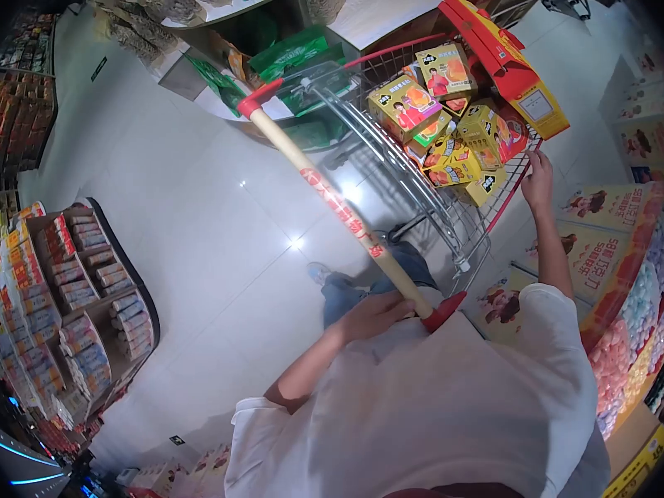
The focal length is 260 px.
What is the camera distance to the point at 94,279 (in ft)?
3.687

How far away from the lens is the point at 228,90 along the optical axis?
1.813ft

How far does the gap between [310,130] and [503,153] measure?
76.7 cm

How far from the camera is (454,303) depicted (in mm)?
399

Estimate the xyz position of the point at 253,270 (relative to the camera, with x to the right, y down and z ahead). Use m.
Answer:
(-0.473, 0.129, 1.489)

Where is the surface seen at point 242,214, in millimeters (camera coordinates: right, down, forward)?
(-513, -196, 1388)

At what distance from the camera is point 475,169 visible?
1.716 feet

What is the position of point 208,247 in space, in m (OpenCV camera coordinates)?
(-0.757, -0.010, 1.440)

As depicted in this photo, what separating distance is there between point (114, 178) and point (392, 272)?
1.991m

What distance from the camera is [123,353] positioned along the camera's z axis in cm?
126.5

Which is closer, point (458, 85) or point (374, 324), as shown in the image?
point (374, 324)

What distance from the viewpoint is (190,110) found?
115.5 cm

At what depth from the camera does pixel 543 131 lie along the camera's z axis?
0.428 metres

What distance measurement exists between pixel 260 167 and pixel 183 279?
2.917 ft

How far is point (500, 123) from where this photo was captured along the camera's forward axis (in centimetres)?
46.0

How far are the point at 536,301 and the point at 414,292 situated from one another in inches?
7.94

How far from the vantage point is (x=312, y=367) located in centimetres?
37.8

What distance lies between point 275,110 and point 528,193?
0.691 m

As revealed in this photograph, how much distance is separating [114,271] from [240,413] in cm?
175.7
